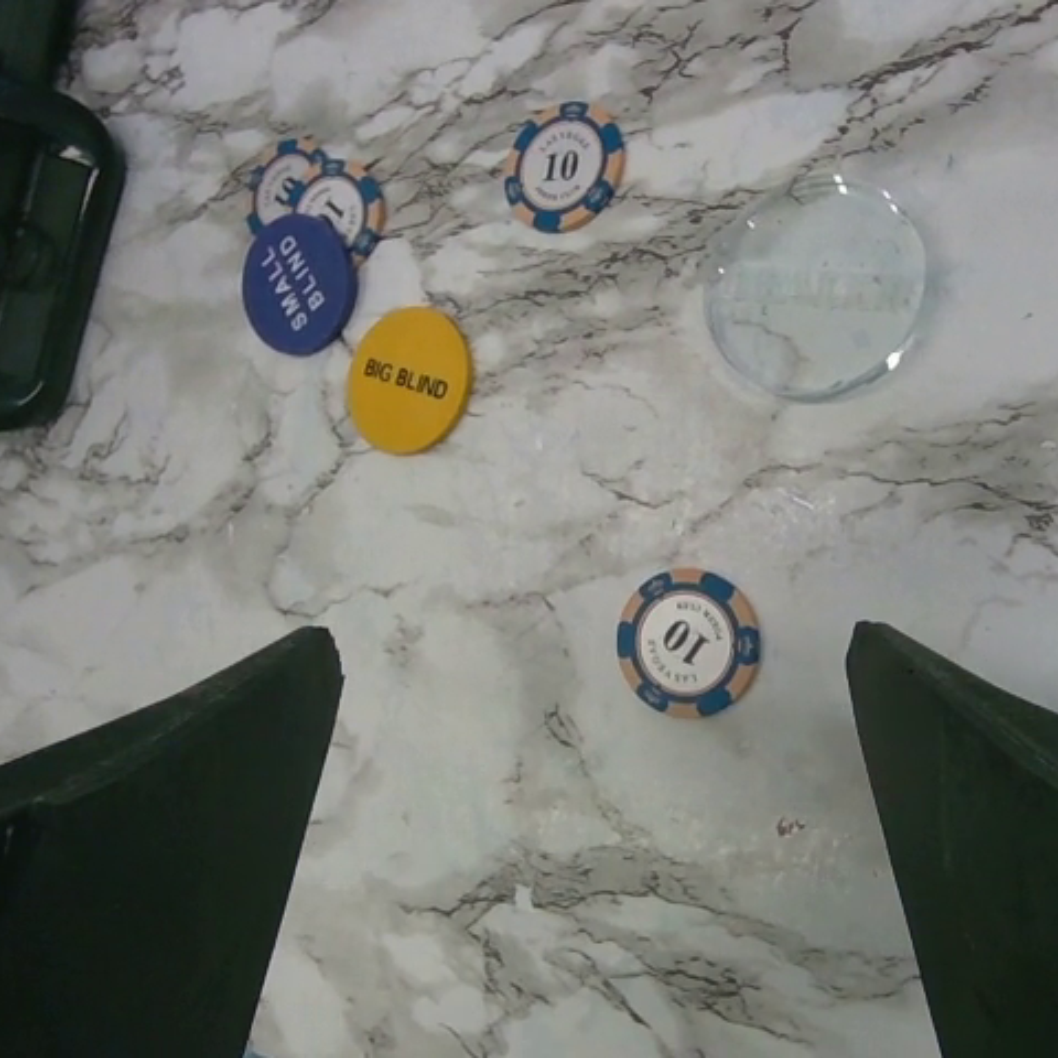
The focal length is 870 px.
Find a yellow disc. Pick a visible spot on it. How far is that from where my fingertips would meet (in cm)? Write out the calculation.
Where the fingertips would meet: at (592, 648), depth ≈ 14.9 cm
Yellow disc: at (413, 373), depth ≈ 27.7 cm
Ahead = object depth − fingertip depth = 27.7 − 14.9 = 12.8 cm
Right of the fingertips ≈ -6.2 cm
Down from the fingertips ≈ -7.1 cm
Distance = √(ahead² + right² + down²) = √(12.8² + (-6.2)² + (-7.1)²) = 15.9 cm
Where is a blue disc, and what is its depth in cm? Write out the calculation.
Location: (300, 276)
Edge pixels: (299, 214), (299, 355)
Size in pixels = 355 − 214 = 141 px
Actual size ≈ 4.8 cm
Depth = focal length × actual size / size in pixels = 870 × 4.8 / 141 = 29.6 cm
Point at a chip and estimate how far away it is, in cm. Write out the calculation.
Location: (688, 629)
Edge pixels: (688, 569), (688, 717)
Size in pixels = 717 − 569 = 148 px
Actual size ≈ 3.9 cm
Depth = focal length × actual size / size in pixels = 870 × 3.9 / 148 = 22.9 cm
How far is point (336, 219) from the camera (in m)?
0.294
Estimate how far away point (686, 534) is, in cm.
23.7
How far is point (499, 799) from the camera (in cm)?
25.5
